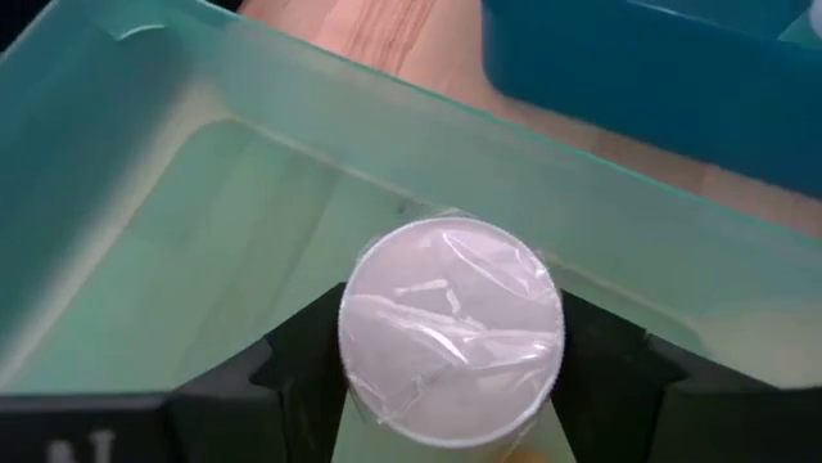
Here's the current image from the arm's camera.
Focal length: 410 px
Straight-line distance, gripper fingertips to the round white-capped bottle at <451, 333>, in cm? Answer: I estimate 2.8cm.
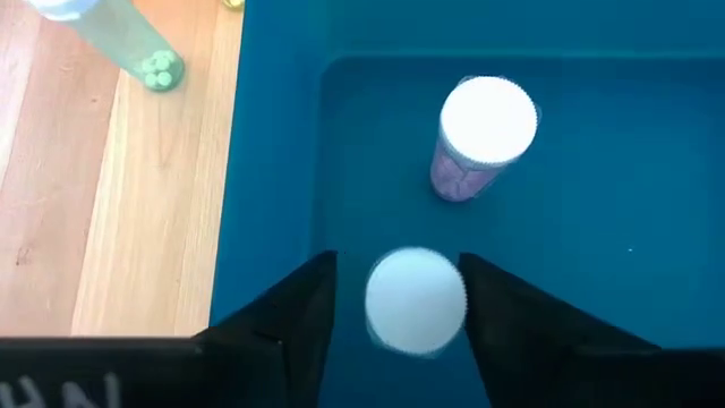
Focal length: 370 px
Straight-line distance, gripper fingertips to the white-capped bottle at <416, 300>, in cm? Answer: I estimate 1.5cm.
